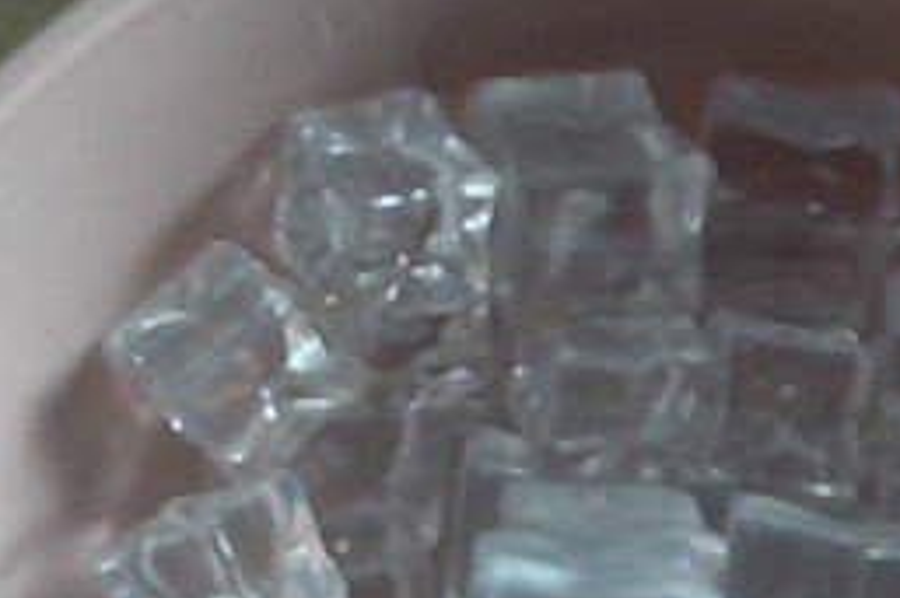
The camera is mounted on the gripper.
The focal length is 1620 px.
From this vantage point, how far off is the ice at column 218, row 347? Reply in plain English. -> 179 mm, roughly.
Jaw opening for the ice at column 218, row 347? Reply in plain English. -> My estimate is 23 mm.
